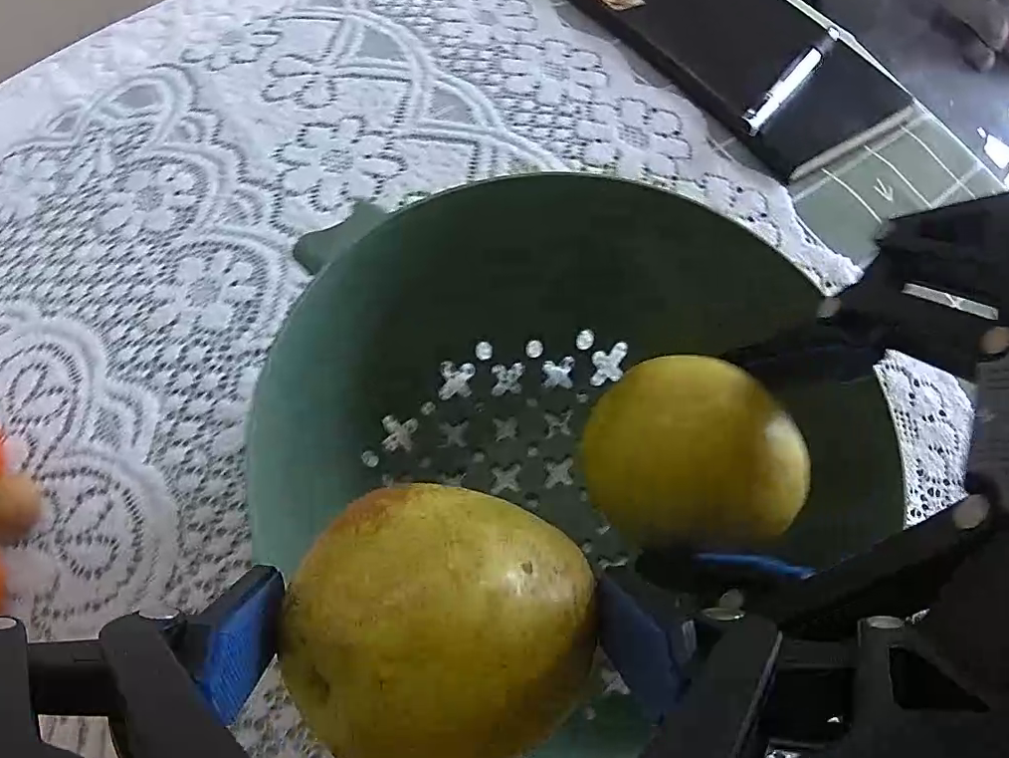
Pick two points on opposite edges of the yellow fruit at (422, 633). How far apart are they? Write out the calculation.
Real size ~ 5.7 cm
Edge pixels: (280, 633), (595, 633)
Size in the image = 595 - 280 = 315 px
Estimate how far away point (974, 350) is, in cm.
13.1
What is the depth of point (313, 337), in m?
0.226
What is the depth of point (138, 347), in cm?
30.7
